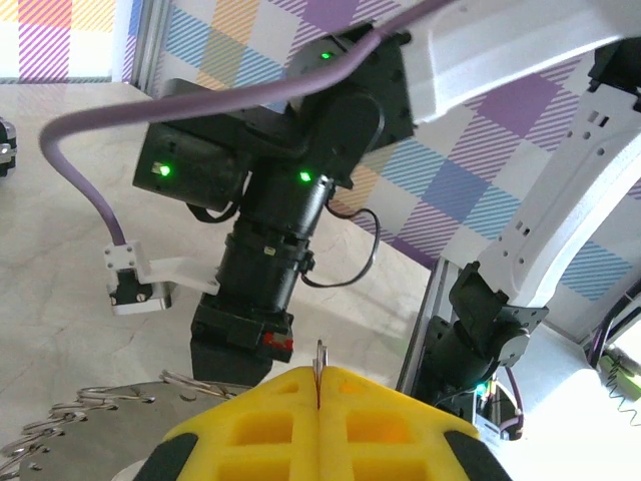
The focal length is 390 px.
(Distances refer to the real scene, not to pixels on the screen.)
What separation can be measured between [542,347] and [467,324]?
311 millimetres

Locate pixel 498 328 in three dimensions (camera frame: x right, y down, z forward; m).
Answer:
(0.183, 0.086, 0.391)

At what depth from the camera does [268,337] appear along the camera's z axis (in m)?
0.254

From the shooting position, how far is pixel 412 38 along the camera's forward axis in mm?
213

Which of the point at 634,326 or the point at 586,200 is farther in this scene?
the point at 634,326

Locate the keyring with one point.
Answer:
(319, 353)

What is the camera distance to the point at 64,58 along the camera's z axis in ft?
2.274

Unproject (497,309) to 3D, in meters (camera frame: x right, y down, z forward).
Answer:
(0.178, 0.066, 0.383)

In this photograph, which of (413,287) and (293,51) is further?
(293,51)

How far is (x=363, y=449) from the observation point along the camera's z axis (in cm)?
6.0

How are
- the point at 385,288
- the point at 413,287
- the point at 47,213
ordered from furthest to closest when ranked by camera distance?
the point at 413,287, the point at 385,288, the point at 47,213

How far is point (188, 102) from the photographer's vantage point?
17.9cm

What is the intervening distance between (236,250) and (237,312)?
39 mm

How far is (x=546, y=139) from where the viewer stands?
0.630 m

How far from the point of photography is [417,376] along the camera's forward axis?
45.2 centimetres

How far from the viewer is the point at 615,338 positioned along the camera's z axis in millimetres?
661

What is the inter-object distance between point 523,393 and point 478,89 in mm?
445

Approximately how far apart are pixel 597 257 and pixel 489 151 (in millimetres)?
250
